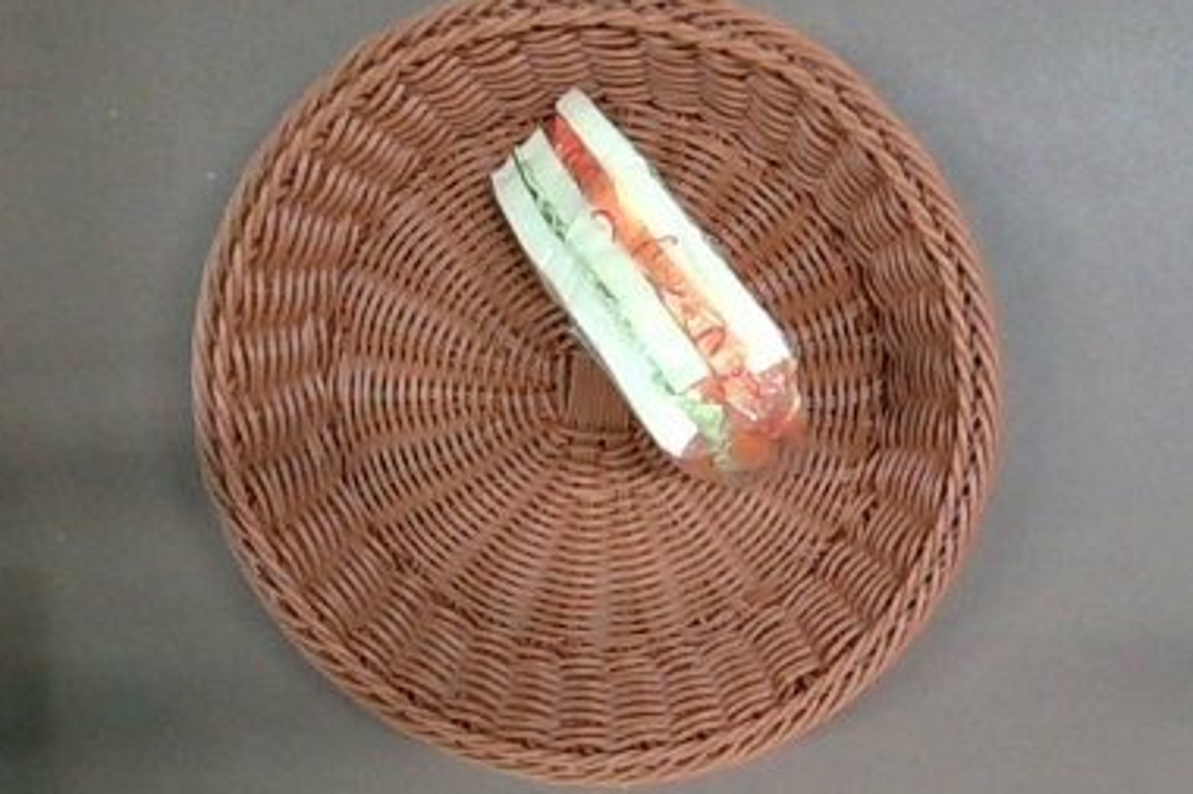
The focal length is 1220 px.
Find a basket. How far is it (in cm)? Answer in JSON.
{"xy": [428, 525], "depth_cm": 49.1}
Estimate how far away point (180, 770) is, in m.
0.527
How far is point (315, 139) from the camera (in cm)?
42.0
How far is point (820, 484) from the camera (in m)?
0.491
